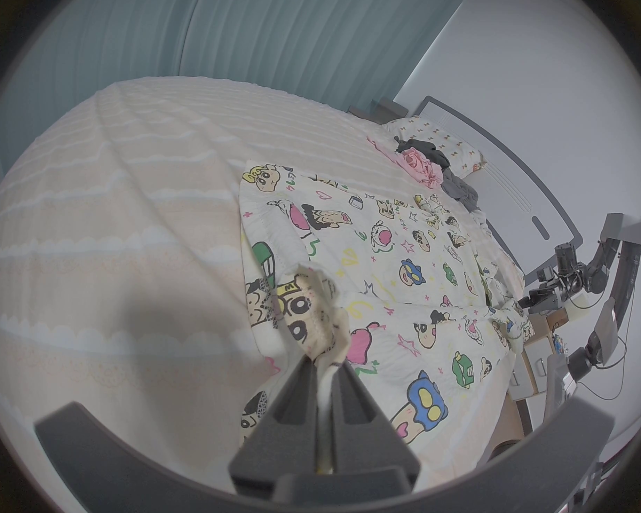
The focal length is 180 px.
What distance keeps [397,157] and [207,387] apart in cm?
76.9

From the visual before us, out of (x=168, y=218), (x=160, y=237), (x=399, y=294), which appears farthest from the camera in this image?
(x=399, y=294)

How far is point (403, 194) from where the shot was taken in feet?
1.291

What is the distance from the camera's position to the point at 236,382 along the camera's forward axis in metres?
0.089

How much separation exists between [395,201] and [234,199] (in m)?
0.272

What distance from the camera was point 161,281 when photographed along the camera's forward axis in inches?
3.90

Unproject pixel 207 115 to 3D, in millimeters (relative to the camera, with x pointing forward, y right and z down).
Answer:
(283, -239, -298)

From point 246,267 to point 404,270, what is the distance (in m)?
0.184

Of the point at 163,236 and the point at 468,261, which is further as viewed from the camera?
the point at 468,261

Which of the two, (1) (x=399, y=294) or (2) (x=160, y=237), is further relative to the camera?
(1) (x=399, y=294)

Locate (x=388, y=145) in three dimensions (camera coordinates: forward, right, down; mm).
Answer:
(737, 318, -521)

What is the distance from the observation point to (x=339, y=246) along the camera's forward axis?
0.183m

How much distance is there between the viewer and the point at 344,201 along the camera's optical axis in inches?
9.71

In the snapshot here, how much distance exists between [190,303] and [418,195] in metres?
0.479

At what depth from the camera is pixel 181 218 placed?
0.444 feet

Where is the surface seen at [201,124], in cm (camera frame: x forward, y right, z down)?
(24.7, -21.7, -24.1)

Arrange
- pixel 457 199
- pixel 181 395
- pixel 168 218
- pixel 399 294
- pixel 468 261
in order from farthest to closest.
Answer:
pixel 457 199, pixel 468 261, pixel 399 294, pixel 168 218, pixel 181 395

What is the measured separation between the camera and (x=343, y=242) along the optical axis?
191mm

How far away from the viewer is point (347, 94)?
1.168 meters

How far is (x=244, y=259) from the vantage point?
0.454ft

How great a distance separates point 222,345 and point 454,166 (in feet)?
4.162

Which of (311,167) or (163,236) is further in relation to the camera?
(311,167)

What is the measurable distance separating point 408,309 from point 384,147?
0.741 metres
